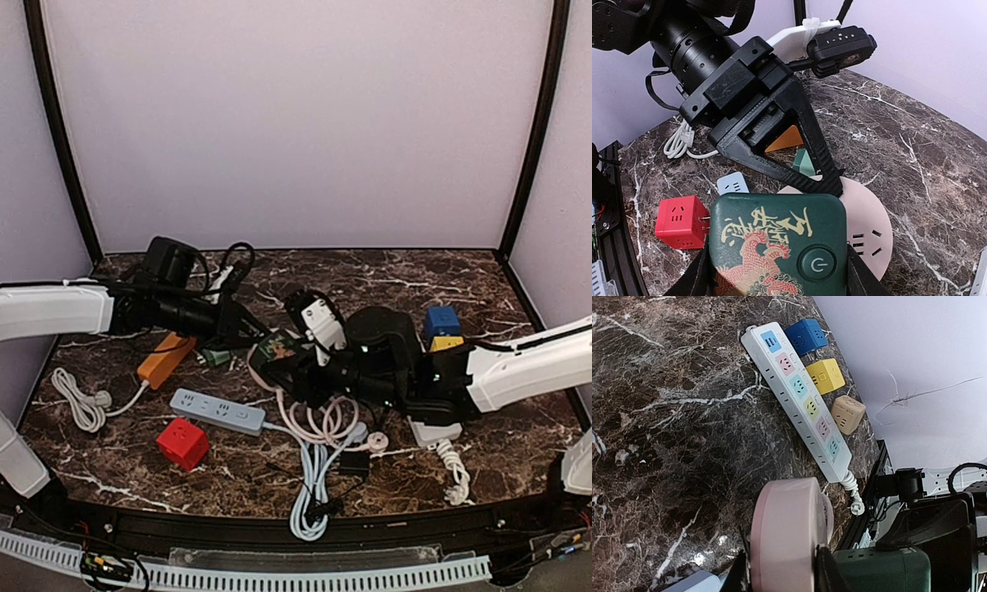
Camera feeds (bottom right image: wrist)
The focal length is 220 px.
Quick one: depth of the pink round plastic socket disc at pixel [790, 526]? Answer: 9.1 centimetres, roughly.
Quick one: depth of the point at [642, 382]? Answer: 18.3 centimetres, roughly.
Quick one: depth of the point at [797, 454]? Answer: 35.2 centimetres, roughly.
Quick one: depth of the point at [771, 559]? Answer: 8.2 centimetres, roughly.
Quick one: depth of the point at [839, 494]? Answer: 43.2 centimetres, roughly.
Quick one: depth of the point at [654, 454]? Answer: 18.5 centimetres, roughly.
